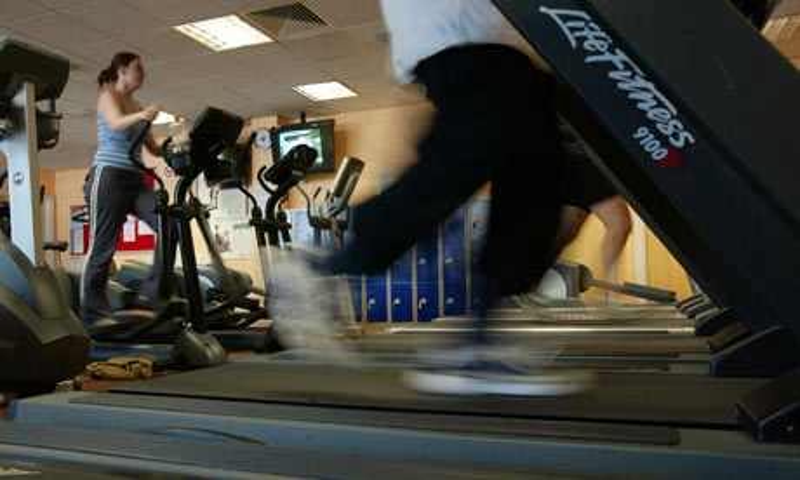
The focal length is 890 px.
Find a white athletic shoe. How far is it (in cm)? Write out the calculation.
Pixel: (494, 374)
Endpoints: (404, 373), (592, 378)
Size in the image = sqrt((592 - 404)**2 + (378 - 373)**2) = 188 px
Physical size ~ 32.8 cm
Depth = focal length * physical size / size in the image = 890 * 32.8 / 188 = 155.3 cm
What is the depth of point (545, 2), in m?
1.370
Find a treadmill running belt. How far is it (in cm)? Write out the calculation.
Pixel: (392, 395)
Endpoints: (110, 390), (757, 385)
Size in the image = sqrt((757 - 110)**2 + (390 - 385)**2) = 647 px
Physical size ~ 117.0 cm
Depth = focal length * physical size / size in the image = 890 * 117.0 / 647 = 160.9 cm
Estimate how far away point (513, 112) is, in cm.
149.3
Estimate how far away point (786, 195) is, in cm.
123.6
